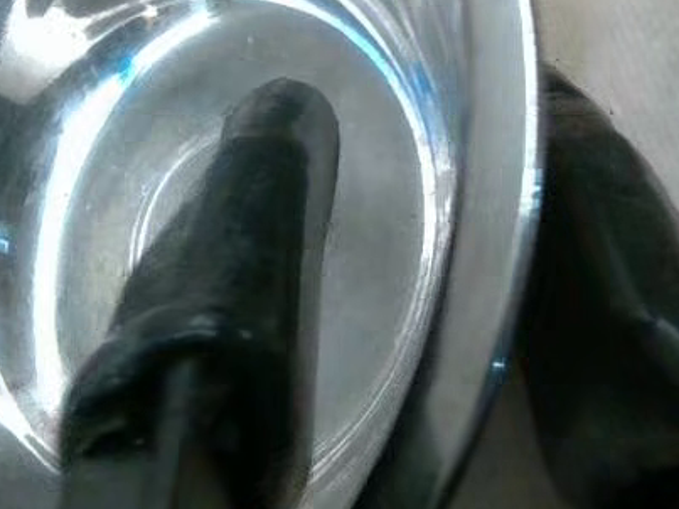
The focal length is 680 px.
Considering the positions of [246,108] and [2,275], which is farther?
[2,275]

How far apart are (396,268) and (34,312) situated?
0.291ft

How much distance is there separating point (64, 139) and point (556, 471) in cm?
13.2

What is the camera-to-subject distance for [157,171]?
0.482 feet

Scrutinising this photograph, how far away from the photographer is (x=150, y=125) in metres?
0.15

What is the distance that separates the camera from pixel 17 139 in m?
0.15

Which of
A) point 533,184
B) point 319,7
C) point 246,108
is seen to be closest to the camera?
point 533,184

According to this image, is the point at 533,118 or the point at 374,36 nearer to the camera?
the point at 533,118

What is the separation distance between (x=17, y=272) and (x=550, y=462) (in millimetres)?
131

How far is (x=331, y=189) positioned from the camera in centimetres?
8.5

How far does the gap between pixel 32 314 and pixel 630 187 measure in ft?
0.44

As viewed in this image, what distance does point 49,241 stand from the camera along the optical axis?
0.513 feet

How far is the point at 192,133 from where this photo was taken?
0.14m

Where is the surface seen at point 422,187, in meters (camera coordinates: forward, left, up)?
(0.110, -0.014, 0.011)

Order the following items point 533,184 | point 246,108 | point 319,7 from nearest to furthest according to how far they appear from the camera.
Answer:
1. point 533,184
2. point 246,108
3. point 319,7

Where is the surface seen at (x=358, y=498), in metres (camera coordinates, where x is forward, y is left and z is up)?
(0.067, -0.002, -0.023)

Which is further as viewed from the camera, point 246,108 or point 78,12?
point 78,12

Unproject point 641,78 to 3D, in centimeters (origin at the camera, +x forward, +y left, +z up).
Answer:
(9.7, -4.6, 2.7)

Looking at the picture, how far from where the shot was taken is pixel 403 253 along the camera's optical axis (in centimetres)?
10.9

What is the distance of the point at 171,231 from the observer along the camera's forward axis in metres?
0.07

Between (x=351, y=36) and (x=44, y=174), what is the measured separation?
8.0 cm

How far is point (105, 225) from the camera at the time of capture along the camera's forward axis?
0.15 meters
